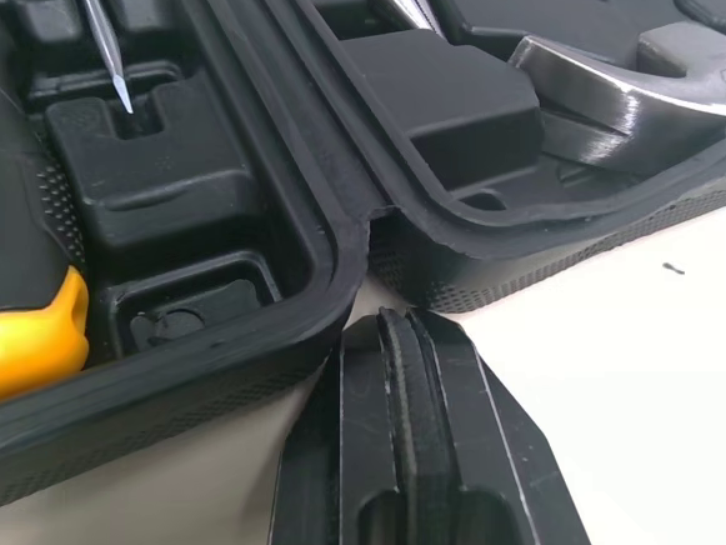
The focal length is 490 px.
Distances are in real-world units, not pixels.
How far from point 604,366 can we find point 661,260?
35 millimetres

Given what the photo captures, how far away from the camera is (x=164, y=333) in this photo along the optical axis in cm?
8.3

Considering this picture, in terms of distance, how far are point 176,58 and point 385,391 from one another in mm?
94

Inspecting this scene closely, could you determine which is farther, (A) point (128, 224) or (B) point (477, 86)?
(B) point (477, 86)

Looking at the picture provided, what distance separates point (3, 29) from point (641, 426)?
5.99 inches

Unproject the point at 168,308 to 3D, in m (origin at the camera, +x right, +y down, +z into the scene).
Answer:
(-0.035, 0.006, 0.087)

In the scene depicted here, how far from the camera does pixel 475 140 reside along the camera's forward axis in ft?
0.324

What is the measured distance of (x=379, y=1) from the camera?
0.404ft

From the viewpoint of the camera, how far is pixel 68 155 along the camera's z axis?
8.3cm

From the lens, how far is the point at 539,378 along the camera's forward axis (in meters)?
0.096

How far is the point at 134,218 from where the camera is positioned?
0.082 m

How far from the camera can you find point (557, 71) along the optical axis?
0.356ft

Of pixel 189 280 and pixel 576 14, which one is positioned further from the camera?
pixel 576 14

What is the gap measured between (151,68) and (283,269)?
65mm

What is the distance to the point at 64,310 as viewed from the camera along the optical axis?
66 mm

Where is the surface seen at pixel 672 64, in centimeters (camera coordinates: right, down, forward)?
(7.6, -5.1, 11.8)

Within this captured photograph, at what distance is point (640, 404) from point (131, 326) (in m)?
0.098

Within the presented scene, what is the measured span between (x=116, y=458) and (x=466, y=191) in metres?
0.081

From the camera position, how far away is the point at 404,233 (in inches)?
3.09

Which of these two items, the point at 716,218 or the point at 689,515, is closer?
the point at 689,515

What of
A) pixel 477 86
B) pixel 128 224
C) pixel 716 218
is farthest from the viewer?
pixel 716 218

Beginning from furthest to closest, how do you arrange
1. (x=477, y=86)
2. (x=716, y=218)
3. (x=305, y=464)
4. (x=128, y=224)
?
(x=716, y=218), (x=477, y=86), (x=128, y=224), (x=305, y=464)

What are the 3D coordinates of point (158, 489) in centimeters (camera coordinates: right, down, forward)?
(-3.4, 3.6, 8.0)
